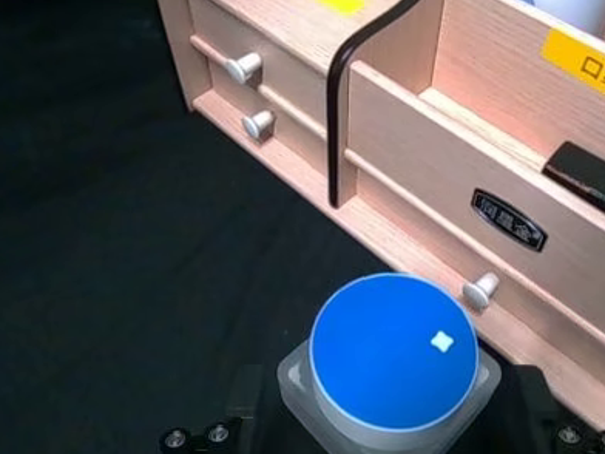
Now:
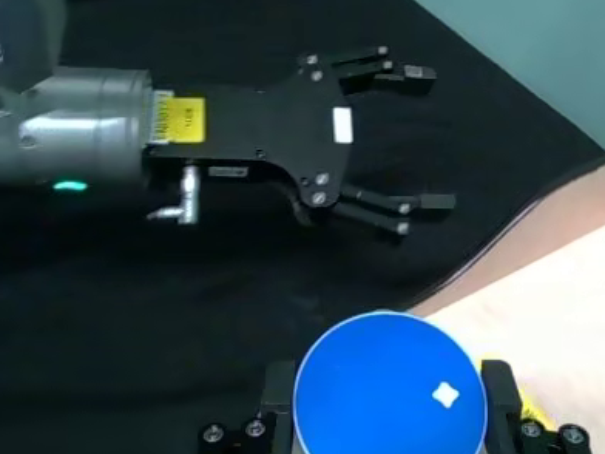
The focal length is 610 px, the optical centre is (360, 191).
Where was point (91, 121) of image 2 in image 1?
out of view
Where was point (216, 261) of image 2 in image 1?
[44, 7]
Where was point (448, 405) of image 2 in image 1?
moved
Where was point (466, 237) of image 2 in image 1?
out of view
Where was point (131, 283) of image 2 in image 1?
out of view
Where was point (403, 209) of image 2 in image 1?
out of view
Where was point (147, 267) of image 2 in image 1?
out of view
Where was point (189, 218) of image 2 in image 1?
out of view
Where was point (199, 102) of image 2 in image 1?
out of view
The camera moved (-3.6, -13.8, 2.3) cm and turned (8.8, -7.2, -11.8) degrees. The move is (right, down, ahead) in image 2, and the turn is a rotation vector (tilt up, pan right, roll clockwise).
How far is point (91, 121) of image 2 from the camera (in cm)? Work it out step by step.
In image 1: out of view, so can't triangulate
Depth ≈ 26.6 cm
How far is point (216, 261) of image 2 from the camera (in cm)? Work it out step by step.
In image 1: (44, 7)
Lens distortion: small
With the camera's turn undone = (44, 7) rotated by (-8.8, 7.2, 11.8) degrees = (176, 64)
Parallax in y = 64 − 261 = -197 px
Pixels from centre = 64 − 191 = -127 px
Depth = (focal length × move down − pixels from centre × move ahead) ÷ parallax = (610 × (-13.8) − (-127) × 2.3) ÷ (-197) = (-8418 − (-292.1)) ÷ (-197) = -8125.9 ÷ (-197) = 41.2 cm
